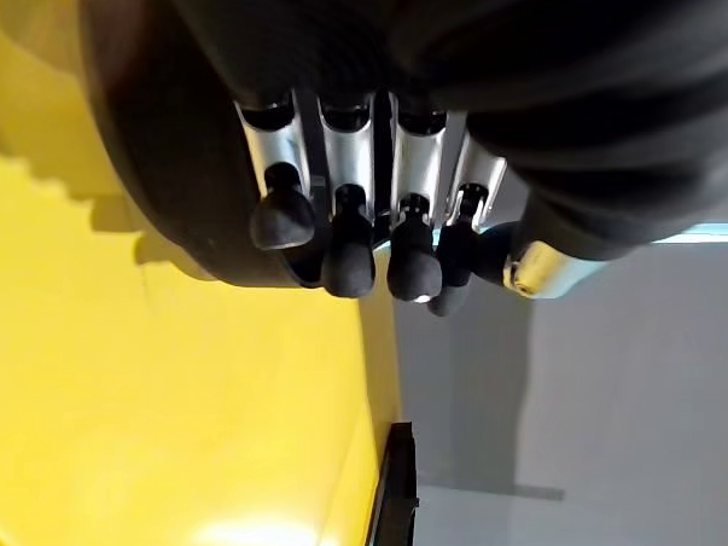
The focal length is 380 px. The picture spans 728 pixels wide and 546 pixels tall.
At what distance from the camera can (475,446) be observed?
89.8 cm

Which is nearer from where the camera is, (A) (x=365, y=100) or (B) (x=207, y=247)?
(A) (x=365, y=100)

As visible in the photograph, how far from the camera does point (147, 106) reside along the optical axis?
0.11m

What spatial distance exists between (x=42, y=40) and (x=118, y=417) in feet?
0.33

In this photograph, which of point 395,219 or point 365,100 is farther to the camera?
point 395,219

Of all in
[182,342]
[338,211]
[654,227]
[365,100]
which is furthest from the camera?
[182,342]

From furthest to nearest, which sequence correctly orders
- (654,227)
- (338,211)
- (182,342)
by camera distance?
(182,342), (338,211), (654,227)

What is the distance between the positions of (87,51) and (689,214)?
142 millimetres

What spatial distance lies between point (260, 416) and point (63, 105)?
0.479 feet

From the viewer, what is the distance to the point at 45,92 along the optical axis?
9.6 centimetres

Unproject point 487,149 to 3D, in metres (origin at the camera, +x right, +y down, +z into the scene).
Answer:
(0.022, -0.022, 0.067)

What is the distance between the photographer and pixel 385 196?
0.469 ft

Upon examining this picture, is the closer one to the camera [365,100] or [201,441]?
[365,100]

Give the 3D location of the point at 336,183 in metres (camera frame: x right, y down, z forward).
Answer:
(-0.008, -0.026, 0.112)

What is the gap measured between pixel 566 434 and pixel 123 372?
3.089 feet

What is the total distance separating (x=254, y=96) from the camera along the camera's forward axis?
82mm

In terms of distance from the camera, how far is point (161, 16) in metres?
0.10

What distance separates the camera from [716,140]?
0.153 ft

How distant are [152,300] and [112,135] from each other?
0.163 ft

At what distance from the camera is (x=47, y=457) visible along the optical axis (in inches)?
3.73

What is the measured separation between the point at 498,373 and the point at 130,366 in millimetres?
800

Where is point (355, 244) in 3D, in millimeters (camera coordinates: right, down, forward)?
(-2, -8, 108)

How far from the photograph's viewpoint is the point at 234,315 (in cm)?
16.8
